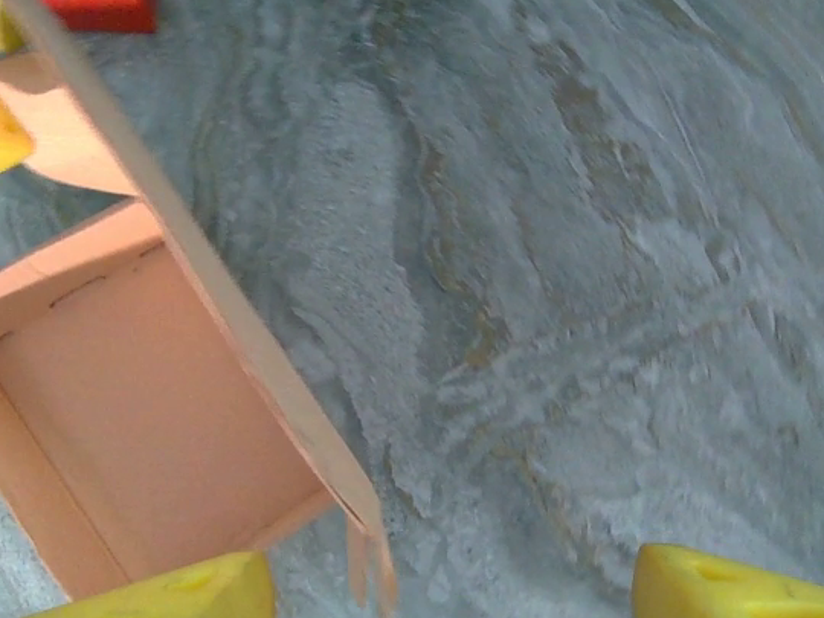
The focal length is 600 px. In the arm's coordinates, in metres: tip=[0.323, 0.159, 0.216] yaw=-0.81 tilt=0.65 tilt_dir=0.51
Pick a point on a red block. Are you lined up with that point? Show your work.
Red block: at (112, 8)
Where the gripper would land, going straight down: (375, 500)
Gap right in the image ~ -0.127 m
Gap up in the image ~ 0.230 m
Image right, in the arm's axes = (cos(yaw), sin(yaw)) = (cos(-0.81), sin(-0.81)) = (0.689, -0.724)
Image up, in the arm's axes = (-sin(yaw), cos(yaw)) = (0.724, 0.689)
Move = gap right * image right + gap up * image up = -0.127 * (0.689, -0.724) + 0.230 * (0.724, 0.689) = (0.079, 0.250) m
Goal = tip + move = (0.323, 0.159) + (0.079, 0.250) = (0.402, 0.409) m
Length of the move = sqrt(0.079**2 + 0.250**2) = 0.262 m
Lined up (within 0.02 m)? 0.262 >= 0.02, so no
